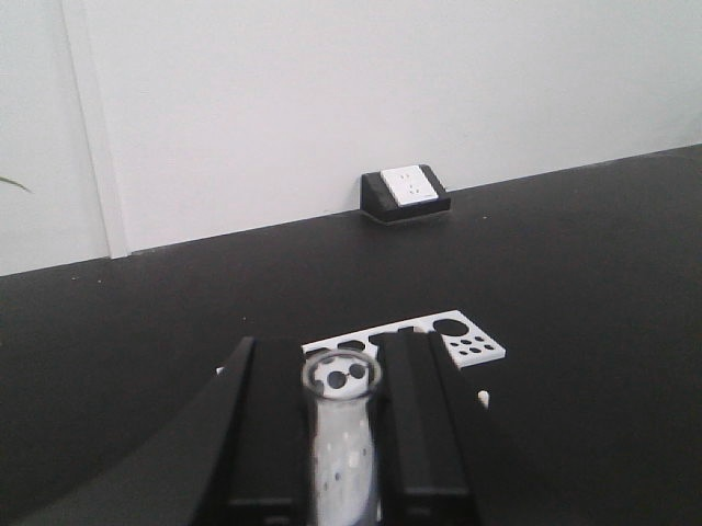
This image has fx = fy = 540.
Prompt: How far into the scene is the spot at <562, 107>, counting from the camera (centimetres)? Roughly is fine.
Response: Approx. 120 centimetres

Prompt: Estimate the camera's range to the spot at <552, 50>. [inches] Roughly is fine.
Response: Approx. 44 inches

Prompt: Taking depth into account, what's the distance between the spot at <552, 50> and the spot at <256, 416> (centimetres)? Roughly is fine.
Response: Approx. 120 centimetres

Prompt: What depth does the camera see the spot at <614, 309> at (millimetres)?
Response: Approx. 672 millimetres

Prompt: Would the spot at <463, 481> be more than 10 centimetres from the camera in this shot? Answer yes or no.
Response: No

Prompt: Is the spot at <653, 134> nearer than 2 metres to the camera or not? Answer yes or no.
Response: Yes

